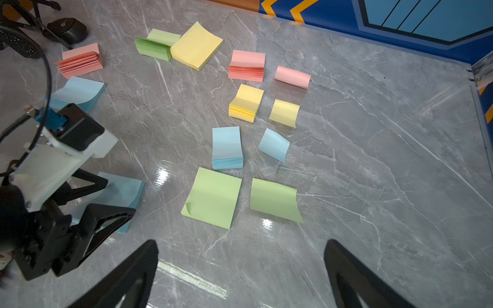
What is the length of the green page at <273, 198> at its widest or tallest, whichever is longer? No need to be exact.
Answer:
8 centimetres
In the real world, how wide is the green page at <273, 198>? No need to be exact.
Answer:
5 centimetres
Determine whether the blue page at <274, 145> is narrower than 11 centimetres. Write 1 for yes and 0 for no.
Answer:
1
